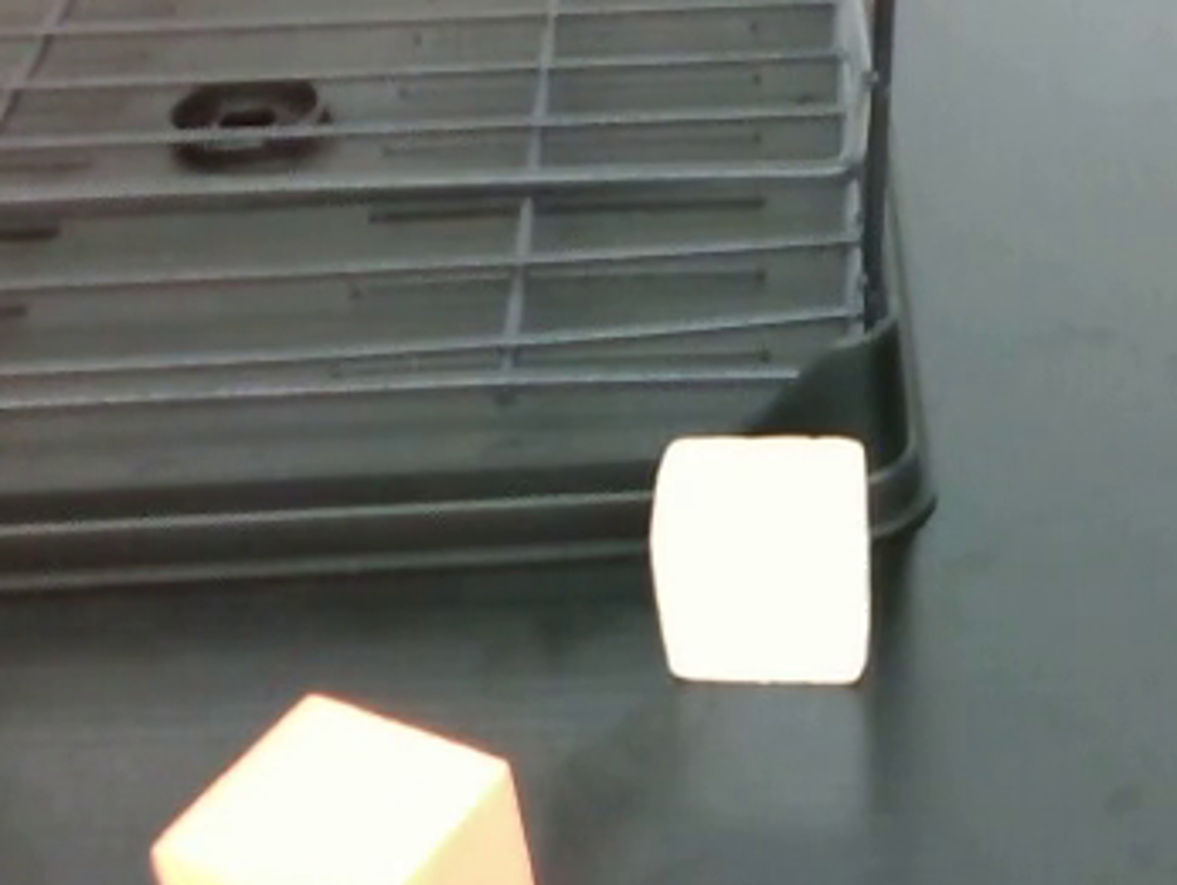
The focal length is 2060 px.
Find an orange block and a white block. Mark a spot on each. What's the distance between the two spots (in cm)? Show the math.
Orange block: at (341, 883), depth ≈ 29.7 cm
White block: at (763, 556), depth ≈ 37.2 cm
Gap across the image ≈ 7.6 cm
Depth gap = 37.2 - 29.7 = 7.5 cm
Straight-line distance = √(gap across the image² + depth gap²) = √(7.6² + 7.5²) = 10.7 cm
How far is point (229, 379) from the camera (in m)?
0.44
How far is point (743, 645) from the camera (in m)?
0.39
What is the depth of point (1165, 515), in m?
0.43
